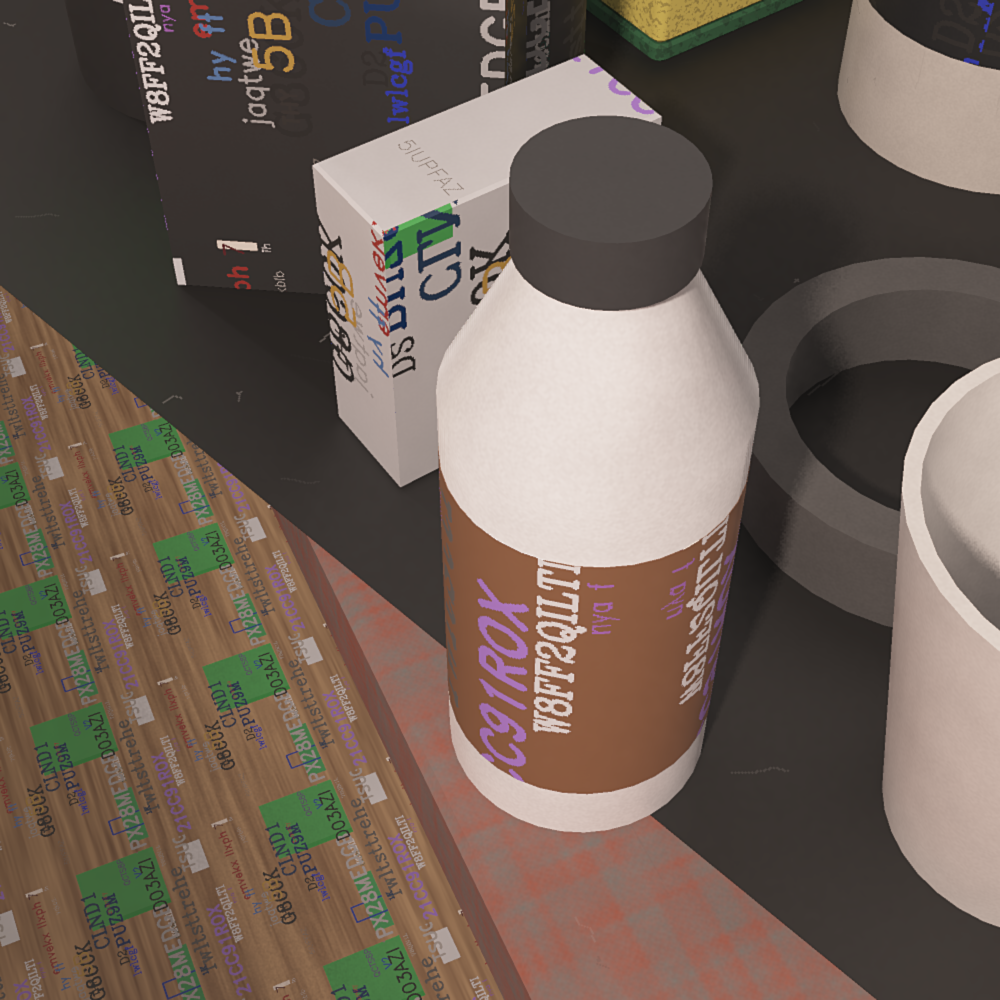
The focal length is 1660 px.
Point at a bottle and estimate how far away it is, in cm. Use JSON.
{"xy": [592, 482], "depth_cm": 25.9}
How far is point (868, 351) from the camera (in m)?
0.422
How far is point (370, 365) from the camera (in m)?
0.378
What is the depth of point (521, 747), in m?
0.318
